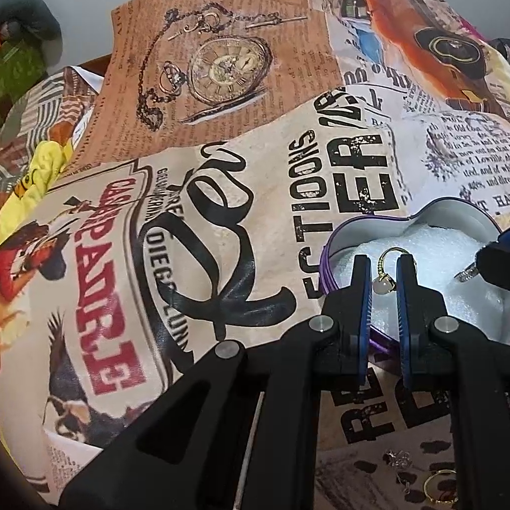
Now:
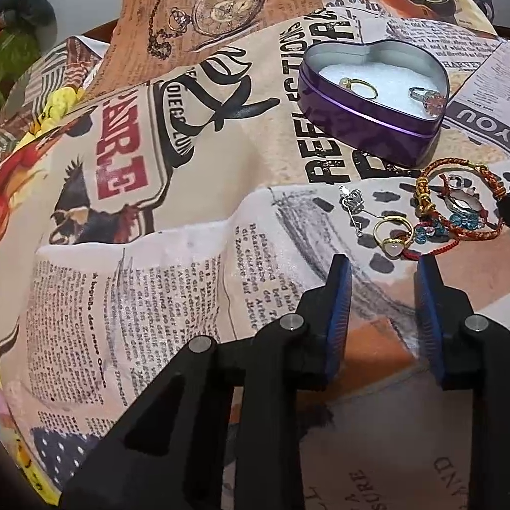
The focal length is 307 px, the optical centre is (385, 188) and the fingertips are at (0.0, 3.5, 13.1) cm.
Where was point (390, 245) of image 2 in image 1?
[439, 500]
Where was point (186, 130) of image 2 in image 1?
[180, 305]
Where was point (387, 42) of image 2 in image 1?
[434, 205]
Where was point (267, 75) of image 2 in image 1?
[275, 242]
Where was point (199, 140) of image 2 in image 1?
[197, 330]
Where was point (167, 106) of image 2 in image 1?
[150, 266]
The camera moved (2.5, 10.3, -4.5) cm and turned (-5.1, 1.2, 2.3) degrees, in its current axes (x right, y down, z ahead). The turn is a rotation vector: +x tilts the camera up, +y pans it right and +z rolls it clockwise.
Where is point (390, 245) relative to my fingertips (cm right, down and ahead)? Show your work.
In image 1: (439, 500)
Lens distortion: too large to triangulate
Depth by eye ≈ 13.7 cm
Right of the camera = (x − centre x) × depth ÷ focal length = (390 − 385) × 13.7 ÷ 307 = 0.2 cm
Down from the camera = (y − centre y) × depth ÷ focal length = (245 − 188) × 13.7 ÷ 307 = 2.5 cm
From the fingertips = (right, down, depth) − fingertips = (0.2, 2.5, 13.7) − (0.0, 3.5, 13.1) = (0.2, -1.0, 0.6) cm
Between the fingers? maybe
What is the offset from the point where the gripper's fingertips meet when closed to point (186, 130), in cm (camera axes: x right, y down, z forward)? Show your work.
In image 1: (180, 305)
Lens distortion: too large to triangulate
Depth by eye ≈ 18.9 cm
Right of the camera ≈ -14.7 cm
Down from the camera ≈ -4.2 cm
From the fingertips = (right, down, depth) − fingertips = (-14.7, -4.2, 18.9) − (0.0, 3.5, 13.1) = (-14.7, -7.7, 5.8) cm
Between the fingers? no
